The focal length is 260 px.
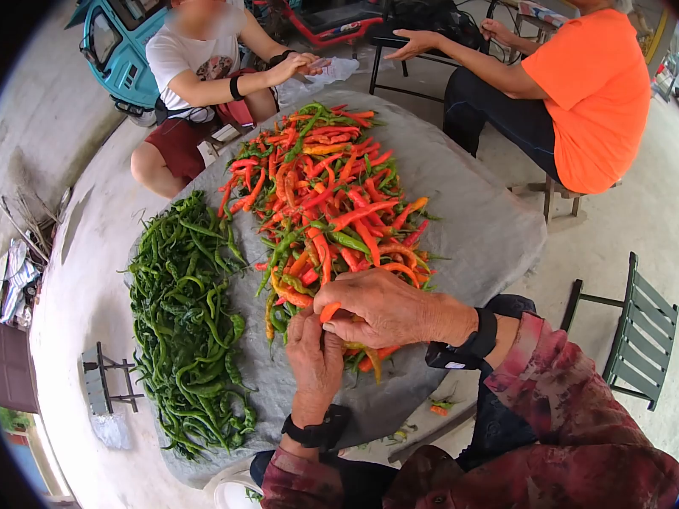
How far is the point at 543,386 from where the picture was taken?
0.20 metres

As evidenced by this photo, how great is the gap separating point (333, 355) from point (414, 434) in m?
0.61

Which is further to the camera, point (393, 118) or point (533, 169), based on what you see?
point (533, 169)

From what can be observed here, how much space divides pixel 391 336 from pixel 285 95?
5.142ft

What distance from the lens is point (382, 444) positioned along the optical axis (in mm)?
653

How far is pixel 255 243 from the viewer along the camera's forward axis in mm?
519

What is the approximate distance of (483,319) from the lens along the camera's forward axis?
24.0cm

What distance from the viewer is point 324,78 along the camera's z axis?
51.84 inches

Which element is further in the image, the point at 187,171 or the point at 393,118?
the point at 187,171

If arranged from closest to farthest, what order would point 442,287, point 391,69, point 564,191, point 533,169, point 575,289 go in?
point 442,287
point 564,191
point 575,289
point 533,169
point 391,69

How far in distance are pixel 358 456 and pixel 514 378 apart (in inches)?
27.20

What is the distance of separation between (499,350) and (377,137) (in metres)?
0.52

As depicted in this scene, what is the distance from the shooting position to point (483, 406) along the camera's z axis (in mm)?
324

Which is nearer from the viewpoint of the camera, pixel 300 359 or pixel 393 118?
pixel 300 359

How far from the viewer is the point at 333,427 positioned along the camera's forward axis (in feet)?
1.03

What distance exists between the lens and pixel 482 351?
9.12 inches

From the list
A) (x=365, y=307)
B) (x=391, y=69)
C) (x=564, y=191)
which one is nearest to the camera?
(x=365, y=307)

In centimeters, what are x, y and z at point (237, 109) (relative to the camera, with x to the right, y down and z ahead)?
(-35.8, -49.3, 74.6)

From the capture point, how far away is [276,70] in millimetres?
543

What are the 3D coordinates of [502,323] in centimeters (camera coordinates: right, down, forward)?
(17.8, 7.6, 23.9)

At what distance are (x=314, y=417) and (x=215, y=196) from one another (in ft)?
2.03

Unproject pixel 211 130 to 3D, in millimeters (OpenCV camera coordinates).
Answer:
(-582, -555, 972)

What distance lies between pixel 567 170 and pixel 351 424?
0.75 meters
